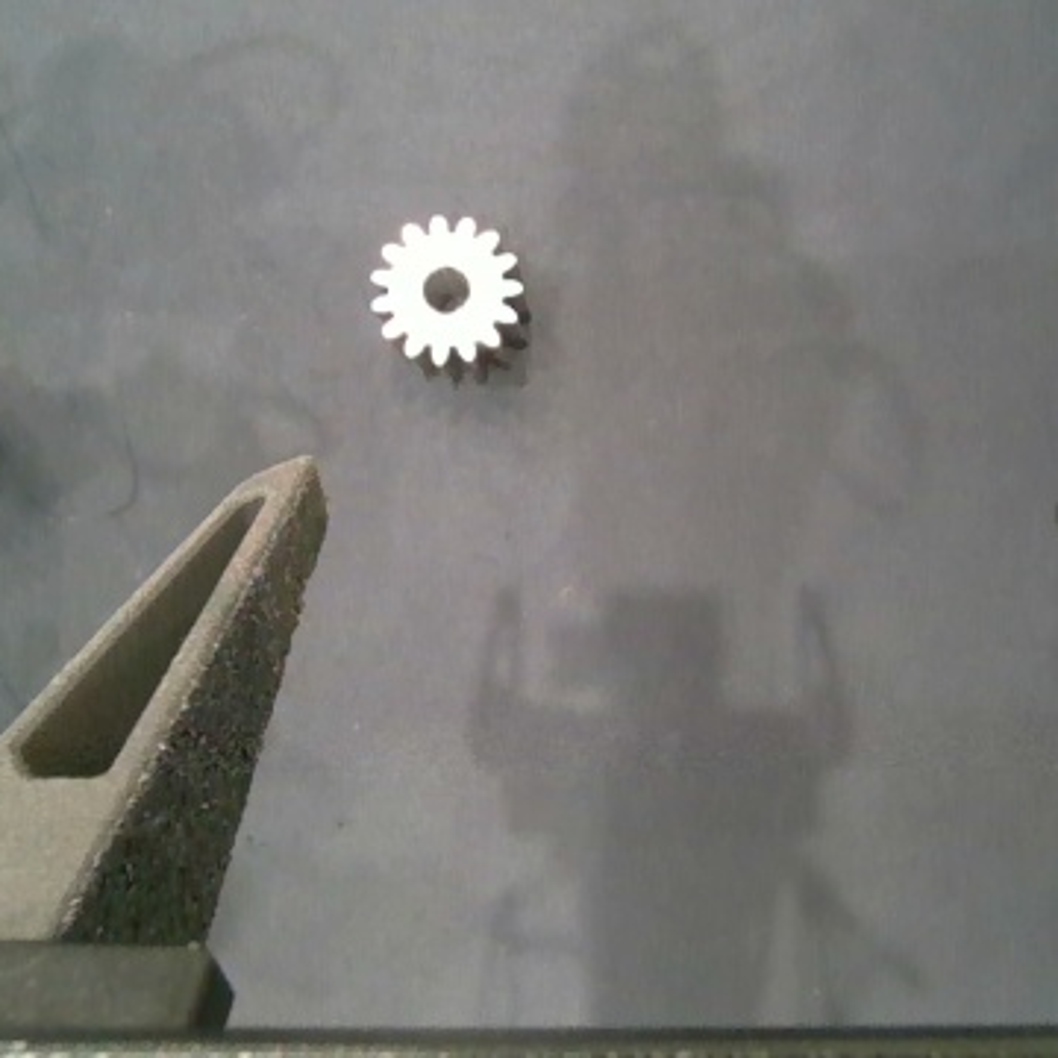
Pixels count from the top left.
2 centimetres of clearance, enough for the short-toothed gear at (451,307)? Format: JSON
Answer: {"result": false}
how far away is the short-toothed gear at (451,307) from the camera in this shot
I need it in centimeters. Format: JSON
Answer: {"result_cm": 33.1}
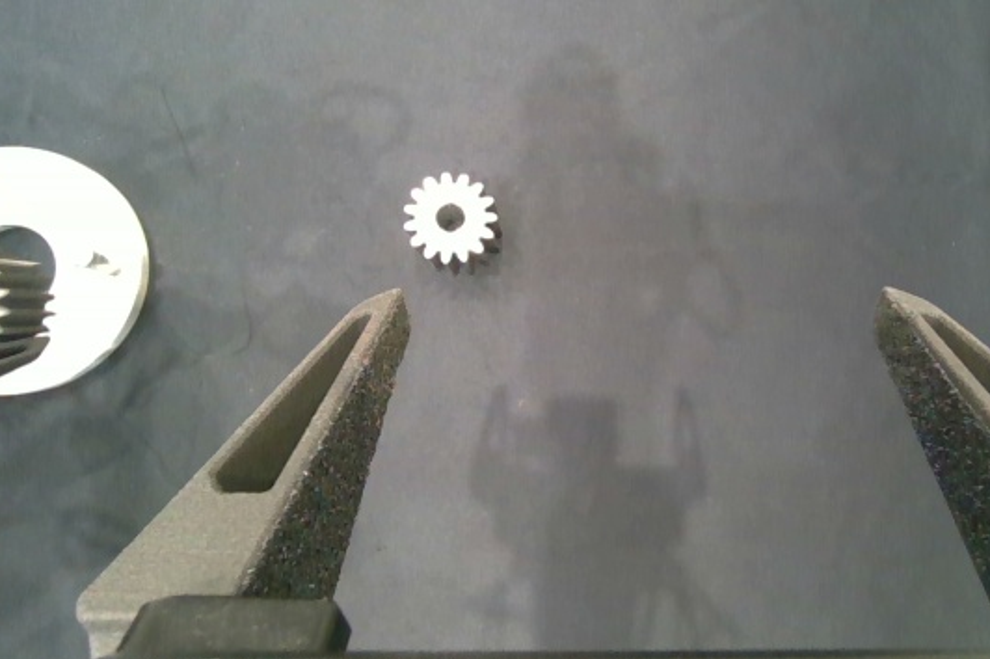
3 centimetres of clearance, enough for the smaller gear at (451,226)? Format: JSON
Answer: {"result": false}
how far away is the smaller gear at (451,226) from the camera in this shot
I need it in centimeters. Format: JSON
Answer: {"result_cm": 34.7}
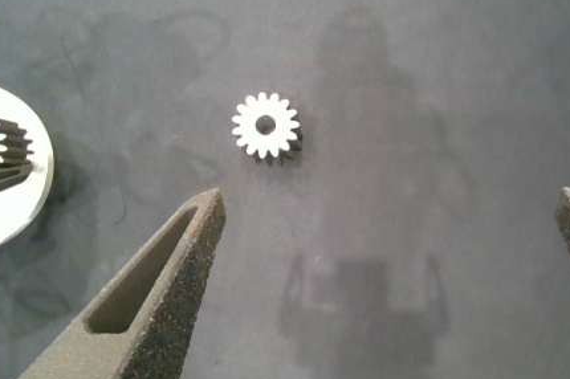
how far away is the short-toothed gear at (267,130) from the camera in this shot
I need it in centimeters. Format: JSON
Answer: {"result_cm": 34.0}
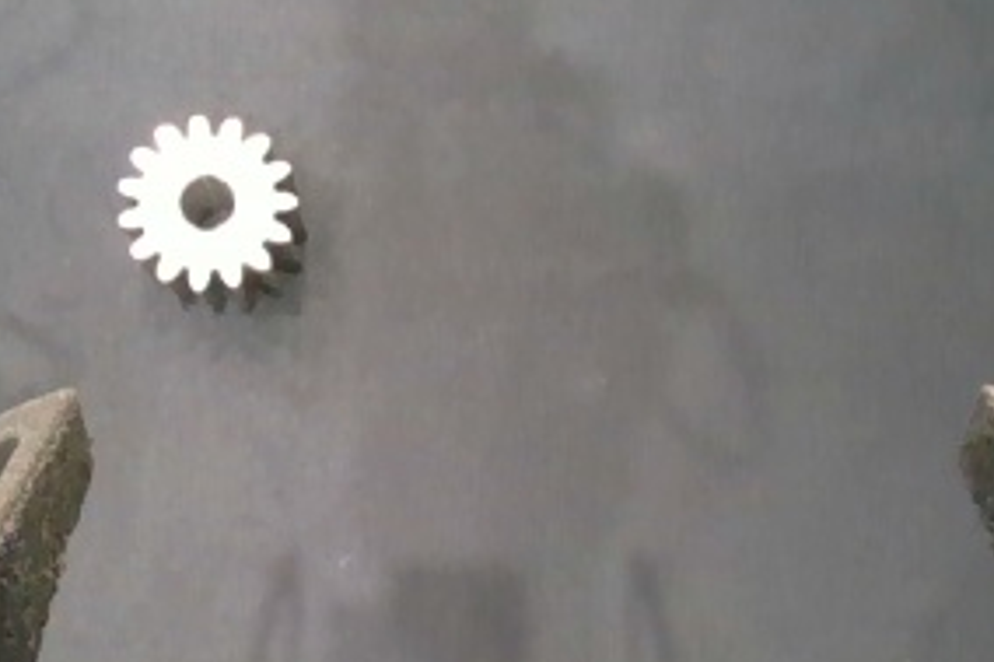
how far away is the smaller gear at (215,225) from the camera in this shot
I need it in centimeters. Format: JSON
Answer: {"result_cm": 33.6}
